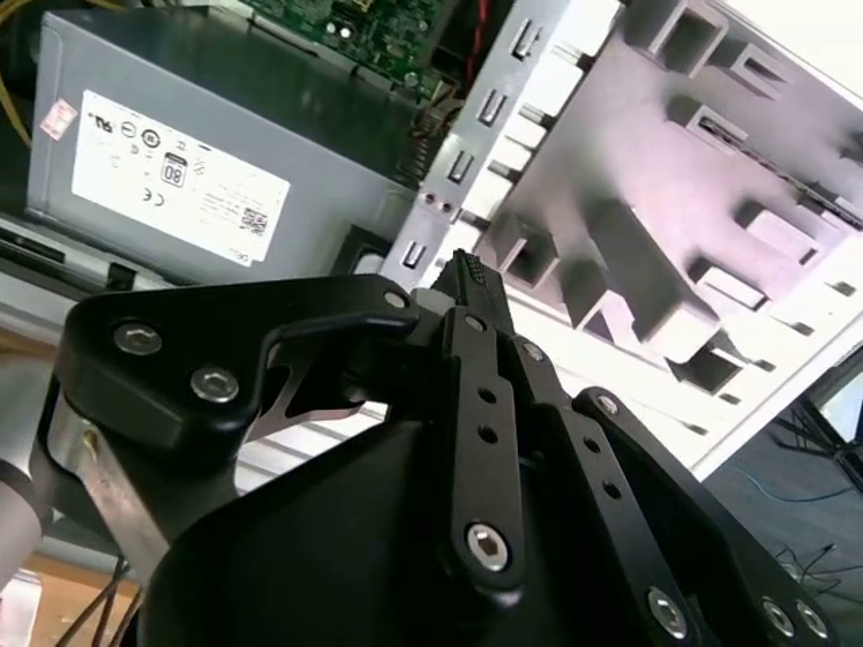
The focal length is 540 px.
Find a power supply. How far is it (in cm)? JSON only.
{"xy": [204, 150], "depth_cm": 19.9}
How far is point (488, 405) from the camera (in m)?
0.094
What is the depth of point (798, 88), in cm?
31.4
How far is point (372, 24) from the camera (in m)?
0.299
